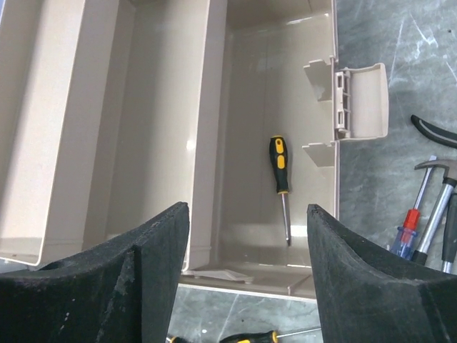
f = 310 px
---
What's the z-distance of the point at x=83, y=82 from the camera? In camera coordinates, the point at x=83, y=82 has a depth of 35.7 centimeters.
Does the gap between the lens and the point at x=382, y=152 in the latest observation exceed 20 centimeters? yes
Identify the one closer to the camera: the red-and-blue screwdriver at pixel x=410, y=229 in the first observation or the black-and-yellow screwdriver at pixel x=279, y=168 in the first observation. The nearer to the camera, of the red-and-blue screwdriver at pixel x=410, y=229 in the first observation and the black-and-yellow screwdriver at pixel x=279, y=168 in the first observation, is the red-and-blue screwdriver.
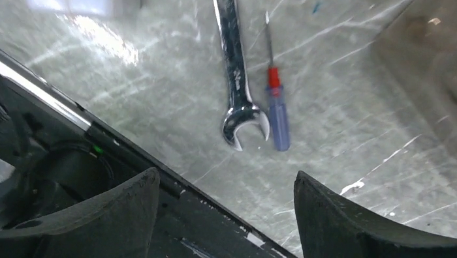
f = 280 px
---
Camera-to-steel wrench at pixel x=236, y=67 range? The camera is separated from the steel wrench at pixel x=236, y=67 by 25.2 centimeters.
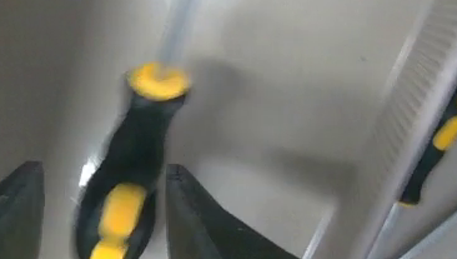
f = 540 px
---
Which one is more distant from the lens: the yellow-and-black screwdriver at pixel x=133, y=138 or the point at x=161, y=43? In this photo, of the yellow-and-black screwdriver at pixel x=133, y=138 and the point at x=161, y=43, the more distant one is the point at x=161, y=43.
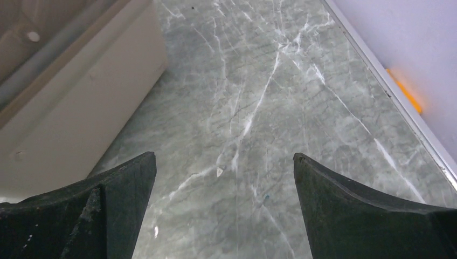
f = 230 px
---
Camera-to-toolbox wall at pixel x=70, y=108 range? From the viewpoint of this photo, the toolbox wall at pixel x=70, y=108 is 16.8 centimeters away.
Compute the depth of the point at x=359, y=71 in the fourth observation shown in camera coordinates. In camera coordinates, the point at x=359, y=71 in the fourth observation shown has a depth of 27.2 centimeters.
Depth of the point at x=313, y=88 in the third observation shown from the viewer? The distance from the camera to the point at x=313, y=88 in the third observation shown is 17.5 centimeters.
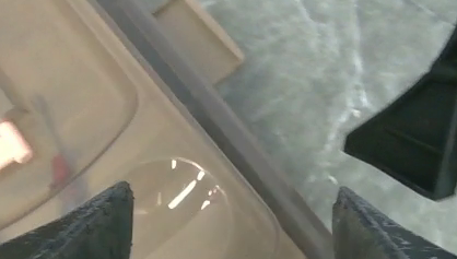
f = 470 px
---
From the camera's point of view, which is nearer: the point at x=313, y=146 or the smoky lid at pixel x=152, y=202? Of the point at x=313, y=146 and the smoky lid at pixel x=152, y=202, the shallower in depth is the smoky lid at pixel x=152, y=202.
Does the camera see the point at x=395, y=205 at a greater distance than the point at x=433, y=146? yes
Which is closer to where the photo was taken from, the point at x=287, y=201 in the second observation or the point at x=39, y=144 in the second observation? Between the point at x=287, y=201 in the second observation and the point at x=39, y=144 in the second observation, the one that comes first in depth is the point at x=39, y=144 in the second observation.
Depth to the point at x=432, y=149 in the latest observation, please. The point at x=432, y=149 in the latest observation has a depth from the camera of 24.0 centimeters.
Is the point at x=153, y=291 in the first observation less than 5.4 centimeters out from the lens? no
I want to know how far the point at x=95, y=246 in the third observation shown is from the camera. From the lens, the point at x=95, y=246 in the third observation shown is about 14.7 centimeters away.
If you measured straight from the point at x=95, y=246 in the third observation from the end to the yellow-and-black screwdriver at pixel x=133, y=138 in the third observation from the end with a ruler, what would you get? From the point at x=95, y=246 in the third observation from the end to the yellow-and-black screwdriver at pixel x=133, y=138 in the third observation from the end it is 3.2 centimeters.
